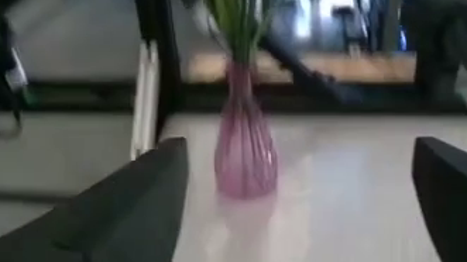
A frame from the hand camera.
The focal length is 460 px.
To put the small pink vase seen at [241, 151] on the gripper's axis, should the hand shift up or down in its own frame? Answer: down
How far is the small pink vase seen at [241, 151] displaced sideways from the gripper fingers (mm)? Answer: left by 38 millimeters
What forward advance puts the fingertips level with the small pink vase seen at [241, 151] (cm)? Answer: 31.1 centimeters
